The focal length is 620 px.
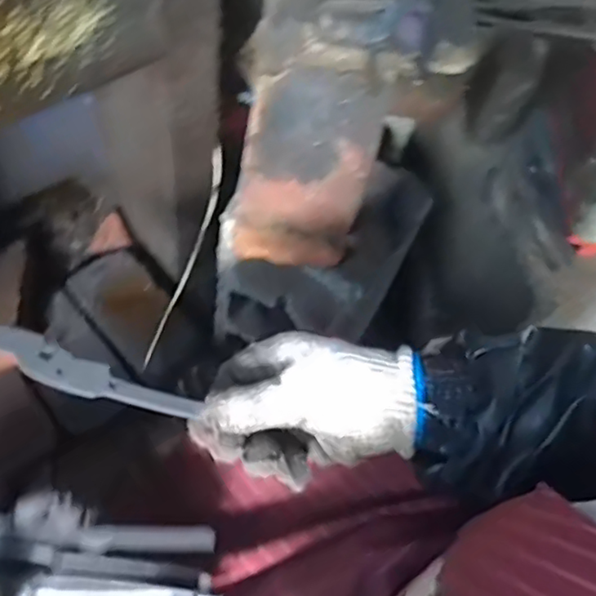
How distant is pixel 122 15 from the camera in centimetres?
57.4

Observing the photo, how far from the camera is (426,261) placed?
91.8 cm

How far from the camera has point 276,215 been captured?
586 mm

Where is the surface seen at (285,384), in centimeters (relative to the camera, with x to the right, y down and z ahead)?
(-0.8, 5.1, 36.2)

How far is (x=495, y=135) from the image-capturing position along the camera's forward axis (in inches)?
30.43

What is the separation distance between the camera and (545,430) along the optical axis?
1.139 ft

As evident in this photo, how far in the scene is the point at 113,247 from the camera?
102.5cm

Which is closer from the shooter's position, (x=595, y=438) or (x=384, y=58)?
(x=595, y=438)

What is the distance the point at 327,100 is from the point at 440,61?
11.0cm

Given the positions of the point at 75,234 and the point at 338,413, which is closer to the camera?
the point at 338,413

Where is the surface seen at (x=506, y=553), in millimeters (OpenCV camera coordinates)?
(84, 103, 260)

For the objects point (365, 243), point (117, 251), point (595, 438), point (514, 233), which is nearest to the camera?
point (595, 438)

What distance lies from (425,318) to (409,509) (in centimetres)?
49.3

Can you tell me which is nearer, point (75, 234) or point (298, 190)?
point (298, 190)

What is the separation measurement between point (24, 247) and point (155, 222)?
0.21 m

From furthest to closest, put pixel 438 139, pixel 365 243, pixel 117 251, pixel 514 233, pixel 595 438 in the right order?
pixel 117 251 > pixel 438 139 > pixel 514 233 > pixel 365 243 > pixel 595 438

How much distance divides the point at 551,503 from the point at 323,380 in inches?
5.28

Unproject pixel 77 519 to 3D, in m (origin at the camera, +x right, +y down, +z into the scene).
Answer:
(-0.128, 0.129, 0.353)

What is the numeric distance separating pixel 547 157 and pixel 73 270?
2.341 feet

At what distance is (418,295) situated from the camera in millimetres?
932

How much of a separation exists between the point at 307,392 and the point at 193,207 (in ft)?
1.86

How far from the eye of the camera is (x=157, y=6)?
0.58m

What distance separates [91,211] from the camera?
1.09 metres
